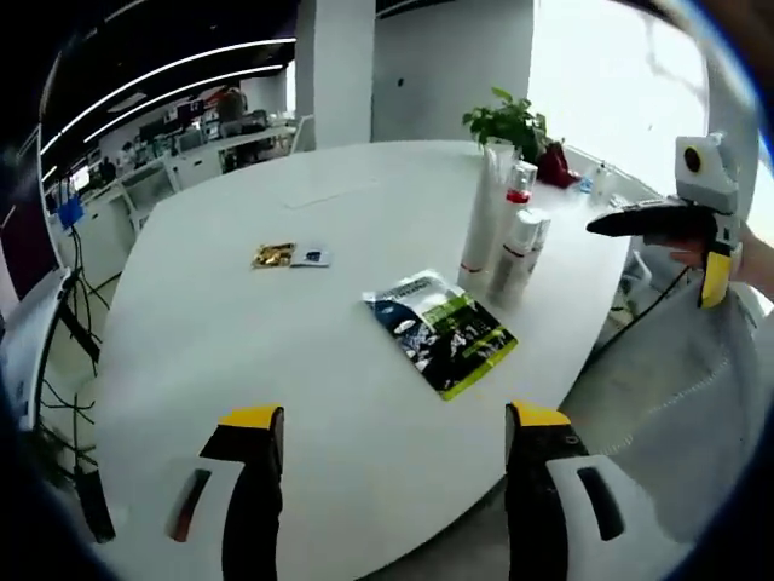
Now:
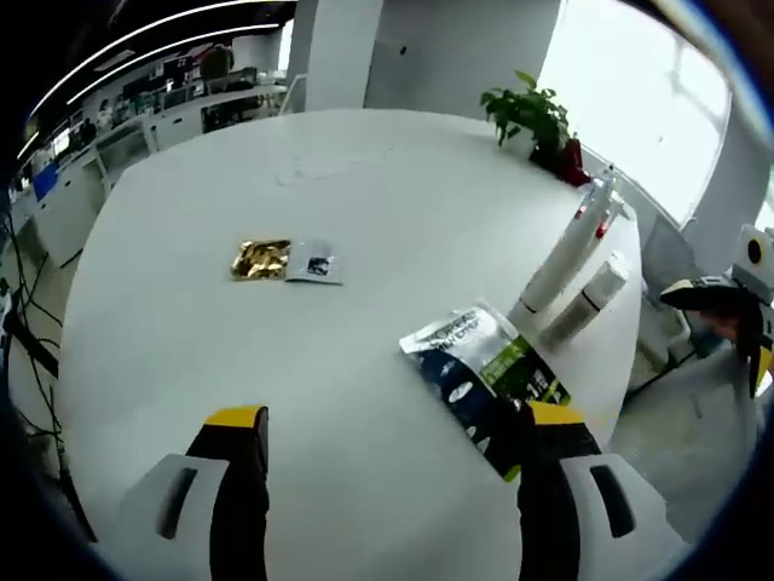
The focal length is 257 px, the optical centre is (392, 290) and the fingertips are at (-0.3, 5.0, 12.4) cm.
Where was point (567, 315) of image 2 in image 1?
[498, 268]
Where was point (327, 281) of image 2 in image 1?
[318, 264]
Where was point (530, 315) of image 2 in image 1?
[472, 275]
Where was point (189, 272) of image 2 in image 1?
[220, 267]
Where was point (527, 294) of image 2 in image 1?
[464, 257]
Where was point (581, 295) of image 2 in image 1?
[502, 248]
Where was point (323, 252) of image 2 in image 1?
[318, 248]
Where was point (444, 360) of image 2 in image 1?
[392, 304]
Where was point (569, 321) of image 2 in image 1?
[500, 273]
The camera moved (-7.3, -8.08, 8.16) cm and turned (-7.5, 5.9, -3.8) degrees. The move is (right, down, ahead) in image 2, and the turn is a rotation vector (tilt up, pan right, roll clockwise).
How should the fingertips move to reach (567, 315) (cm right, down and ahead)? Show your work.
Match in image 1: (498, 268)
Lens distortion: too large to triangulate
Depth by eye ≈ 20.6 cm
Right of the camera ≈ 16.9 cm
Down from the camera ≈ 2.4 cm
Offset = (right, down, depth) − fingertips = (16.9, 2.4, 20.6) − (-0.3, 5.0, 12.4) = (17.2, -2.6, 8.2) cm
Between the fingers? no
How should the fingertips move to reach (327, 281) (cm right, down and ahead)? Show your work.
Match in image 1: (318, 264)
Lens distortion: small
With the camera's turn undone = (318, 264) rotated by (7.5, -5.9, 3.8) degrees = (289, 222)
Parallax in y = 222 − 281 = -59 px
Pixels from centre = 222 − 290 = -68 px
Depth = (focal length × move down − pixels from centre × move ahead) / parallax = (257 × (-8.08) − (-68) × 8.16) / (-59) = (-2076.56 − (-554.88)) / (-59) = -1521.68 / (-59) = 25.8 cm
Right of the camera ≈ -6.8 cm
Down from the camera ≈ -0.9 cm
Offset = (right, down, depth) − fingertips = (-6.8, -0.9, 25.8) − (-0.3, 5.0, 12.4) = (-6.5, -5.9, 13.4) cm
Between the fingers? no
